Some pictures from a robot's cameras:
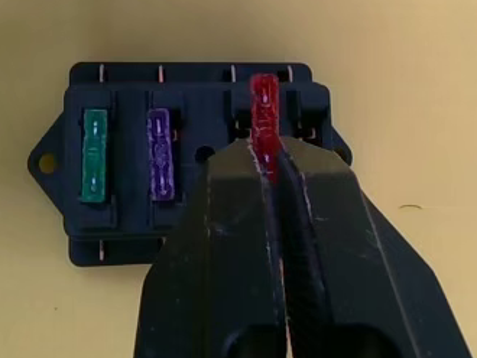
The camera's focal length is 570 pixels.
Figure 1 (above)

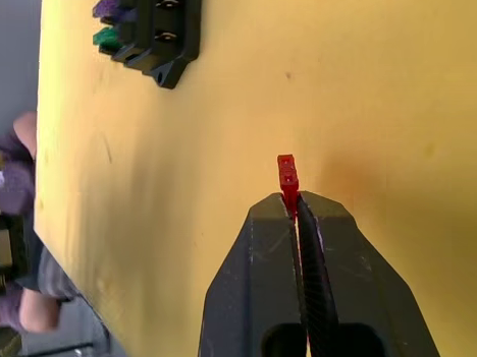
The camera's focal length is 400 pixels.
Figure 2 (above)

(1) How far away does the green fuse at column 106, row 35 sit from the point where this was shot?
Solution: roughly 18.4 cm
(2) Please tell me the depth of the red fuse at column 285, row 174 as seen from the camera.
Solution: roughly 10.5 cm
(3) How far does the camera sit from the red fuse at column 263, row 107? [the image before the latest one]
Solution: roughly 10.2 cm
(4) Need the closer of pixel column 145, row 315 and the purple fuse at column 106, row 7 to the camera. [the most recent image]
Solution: the purple fuse at column 106, row 7
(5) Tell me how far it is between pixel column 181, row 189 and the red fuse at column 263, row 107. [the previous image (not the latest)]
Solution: roughly 3.7 cm
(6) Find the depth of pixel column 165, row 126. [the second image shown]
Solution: roughly 20.8 cm
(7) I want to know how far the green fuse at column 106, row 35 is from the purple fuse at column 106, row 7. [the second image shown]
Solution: roughly 1.3 cm
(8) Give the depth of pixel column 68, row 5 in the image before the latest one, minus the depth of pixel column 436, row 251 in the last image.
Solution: 5.8 cm
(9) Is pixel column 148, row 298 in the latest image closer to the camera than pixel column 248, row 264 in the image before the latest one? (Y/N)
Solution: N
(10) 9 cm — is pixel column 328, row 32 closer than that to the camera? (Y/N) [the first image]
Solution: N
